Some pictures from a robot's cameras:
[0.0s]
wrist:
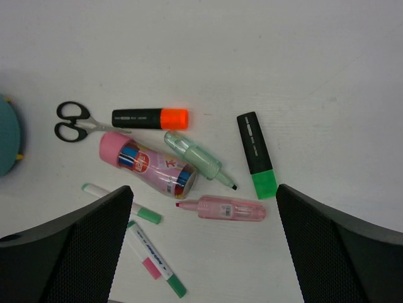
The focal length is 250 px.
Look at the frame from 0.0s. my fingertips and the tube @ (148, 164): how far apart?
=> 16.1 cm away.
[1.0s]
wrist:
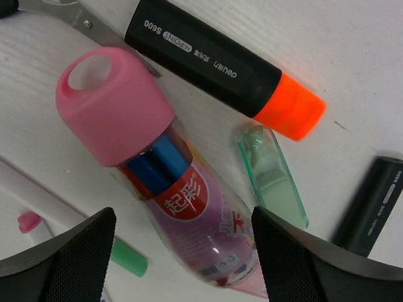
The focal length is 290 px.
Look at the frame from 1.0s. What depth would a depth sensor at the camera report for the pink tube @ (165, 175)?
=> The depth is 12.4 cm.
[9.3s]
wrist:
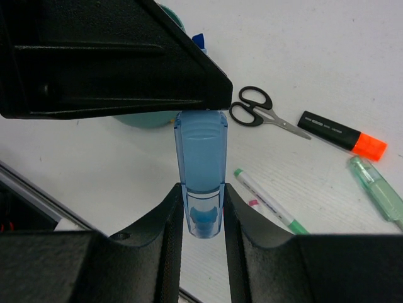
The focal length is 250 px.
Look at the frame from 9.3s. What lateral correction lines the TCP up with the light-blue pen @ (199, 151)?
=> 0.2 cm left, approximately.
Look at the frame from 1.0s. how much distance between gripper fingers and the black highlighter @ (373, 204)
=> 13.1 cm.
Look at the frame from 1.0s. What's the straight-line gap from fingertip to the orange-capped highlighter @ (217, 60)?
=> 7.2 cm from the fingertips.
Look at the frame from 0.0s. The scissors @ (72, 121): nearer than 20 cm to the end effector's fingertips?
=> No.
